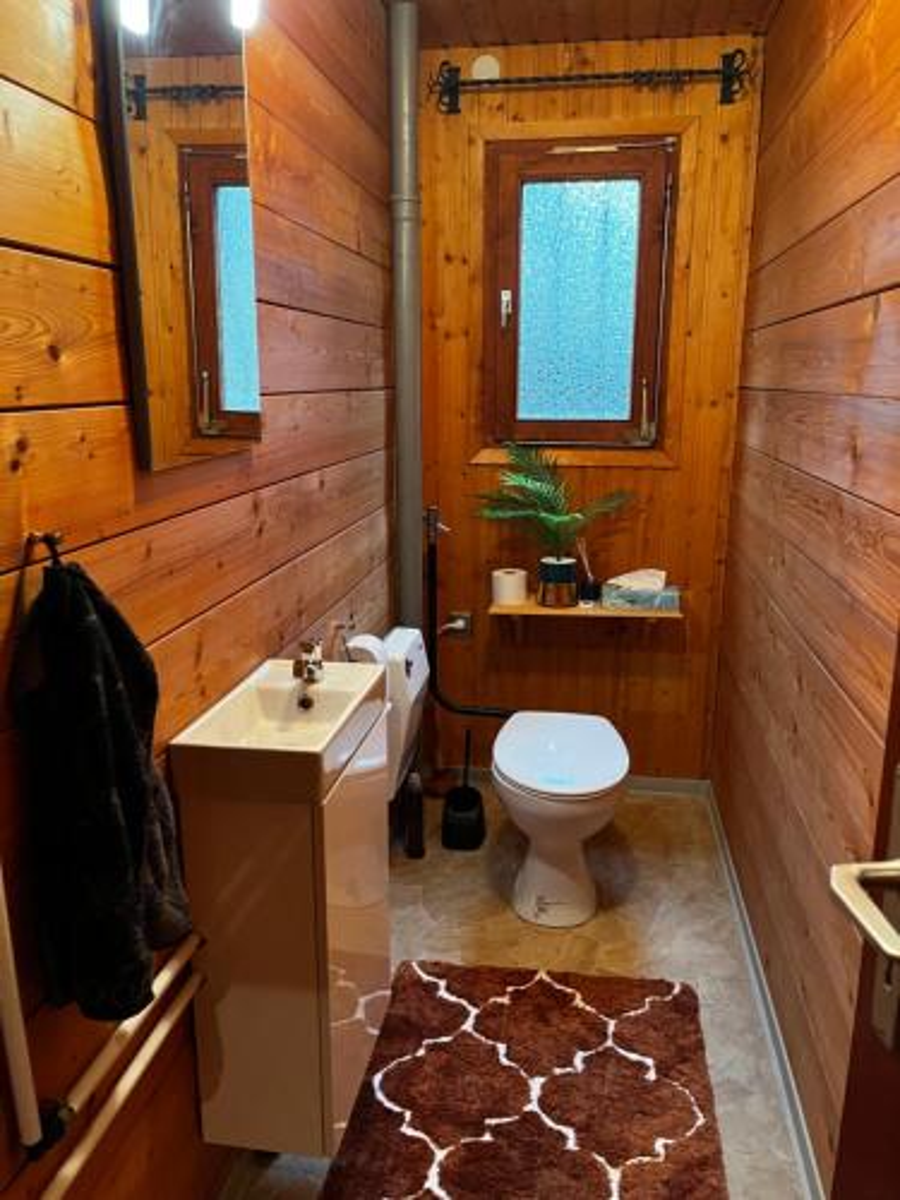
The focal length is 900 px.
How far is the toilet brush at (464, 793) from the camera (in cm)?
287.8
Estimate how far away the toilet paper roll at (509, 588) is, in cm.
303.3
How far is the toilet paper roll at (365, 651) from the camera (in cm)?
228.3
